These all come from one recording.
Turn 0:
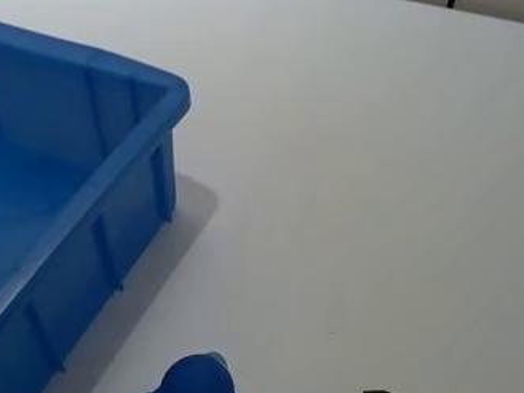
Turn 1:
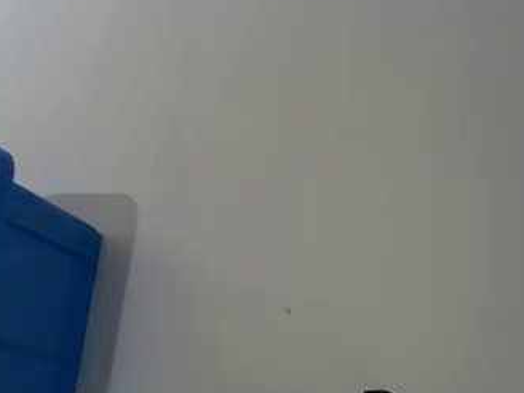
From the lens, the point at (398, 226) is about 23.9 cm away.
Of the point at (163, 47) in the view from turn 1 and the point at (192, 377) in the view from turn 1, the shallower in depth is the point at (192, 377) in the view from turn 1.
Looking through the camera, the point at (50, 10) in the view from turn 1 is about 39.6 cm away.
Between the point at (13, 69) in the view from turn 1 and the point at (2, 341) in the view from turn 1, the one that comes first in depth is the point at (2, 341) in the view from turn 1.
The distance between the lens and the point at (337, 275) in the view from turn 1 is 24.2 cm.
